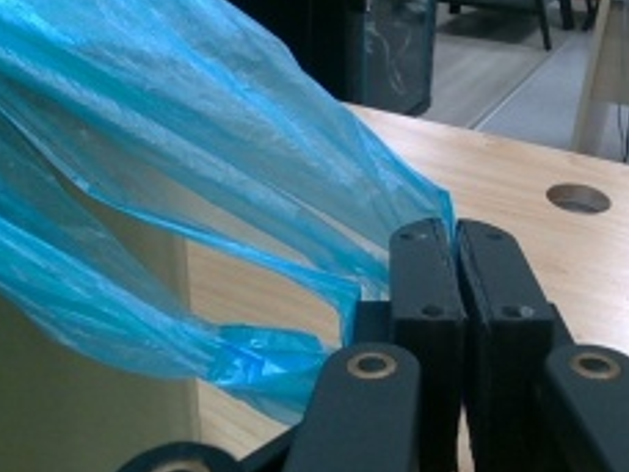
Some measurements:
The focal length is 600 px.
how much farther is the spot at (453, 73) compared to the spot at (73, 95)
Roughly 2644 millimeters

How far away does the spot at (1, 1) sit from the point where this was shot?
Roughly 108 millimeters

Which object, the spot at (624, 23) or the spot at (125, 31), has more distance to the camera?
The spot at (624, 23)

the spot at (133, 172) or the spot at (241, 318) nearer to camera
The spot at (133, 172)

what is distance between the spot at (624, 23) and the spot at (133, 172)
Roughly 1605 millimeters

